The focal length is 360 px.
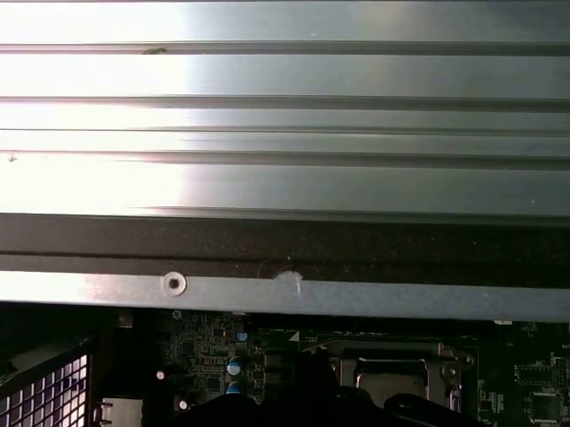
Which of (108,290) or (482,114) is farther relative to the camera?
(482,114)

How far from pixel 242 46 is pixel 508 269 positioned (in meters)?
0.234

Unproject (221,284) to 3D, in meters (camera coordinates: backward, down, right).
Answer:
(-0.071, 0.014, -0.013)

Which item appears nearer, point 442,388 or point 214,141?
point 442,388

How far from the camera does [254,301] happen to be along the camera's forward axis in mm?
70

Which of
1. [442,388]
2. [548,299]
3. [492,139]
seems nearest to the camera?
[548,299]

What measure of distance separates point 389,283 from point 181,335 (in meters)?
0.181

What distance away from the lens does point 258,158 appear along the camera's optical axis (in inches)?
10.01

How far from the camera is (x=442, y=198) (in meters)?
0.247

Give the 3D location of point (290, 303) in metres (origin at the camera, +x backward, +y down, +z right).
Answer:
(-0.070, 0.018, 0.001)

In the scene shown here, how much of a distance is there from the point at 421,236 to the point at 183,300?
0.159 feet

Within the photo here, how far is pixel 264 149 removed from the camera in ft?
0.832

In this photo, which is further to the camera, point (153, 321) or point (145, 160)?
point (145, 160)

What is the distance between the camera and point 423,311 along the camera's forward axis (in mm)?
69

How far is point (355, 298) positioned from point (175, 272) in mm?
36

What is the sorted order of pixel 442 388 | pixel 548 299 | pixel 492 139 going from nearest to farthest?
pixel 548 299 < pixel 442 388 < pixel 492 139

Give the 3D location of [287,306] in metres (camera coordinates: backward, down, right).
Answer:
(-0.070, 0.018, 0.001)

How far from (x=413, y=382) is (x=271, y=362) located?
83 mm

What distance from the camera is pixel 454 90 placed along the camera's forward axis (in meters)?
0.248

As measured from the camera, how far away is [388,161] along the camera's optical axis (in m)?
0.251

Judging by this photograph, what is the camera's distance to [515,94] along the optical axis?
0.245 metres

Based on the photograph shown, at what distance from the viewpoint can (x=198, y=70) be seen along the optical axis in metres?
0.253

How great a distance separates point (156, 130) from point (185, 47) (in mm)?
62
